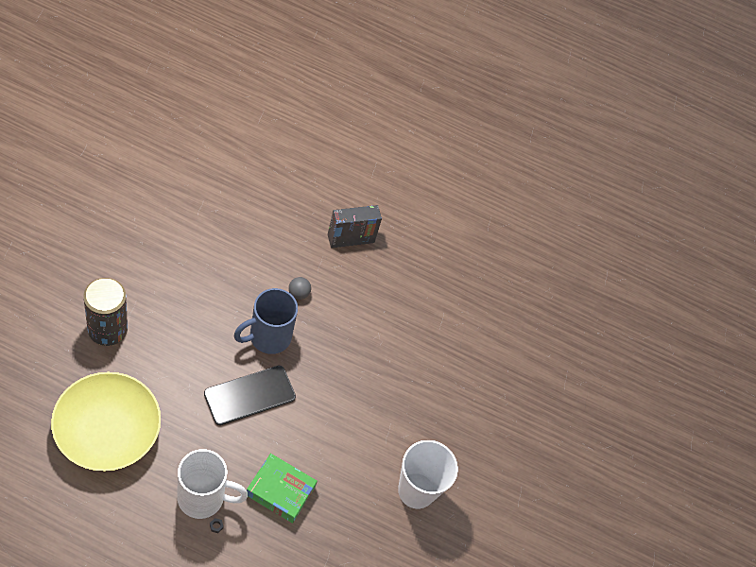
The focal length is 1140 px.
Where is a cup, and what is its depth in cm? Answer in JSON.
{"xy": [426, 473], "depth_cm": 187.0}
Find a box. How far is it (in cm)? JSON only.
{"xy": [354, 226], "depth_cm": 202.4}
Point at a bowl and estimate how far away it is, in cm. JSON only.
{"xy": [106, 420], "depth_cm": 183.5}
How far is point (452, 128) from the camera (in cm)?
225.8
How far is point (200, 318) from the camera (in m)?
1.958
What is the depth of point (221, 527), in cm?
177.3
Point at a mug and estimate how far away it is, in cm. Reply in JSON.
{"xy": [273, 313], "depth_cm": 196.5}
